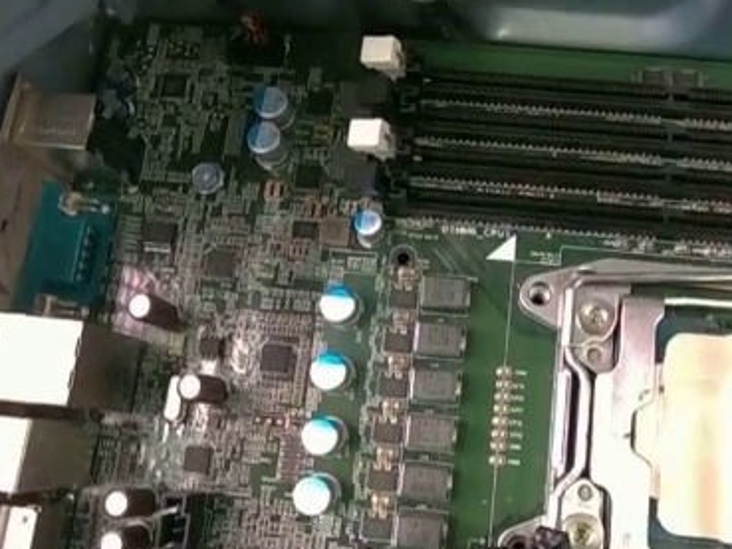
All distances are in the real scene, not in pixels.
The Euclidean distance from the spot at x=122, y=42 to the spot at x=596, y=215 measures 12.8 centimeters.
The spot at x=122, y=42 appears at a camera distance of 20.9 centimeters.
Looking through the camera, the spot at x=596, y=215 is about 18.0 centimeters away.
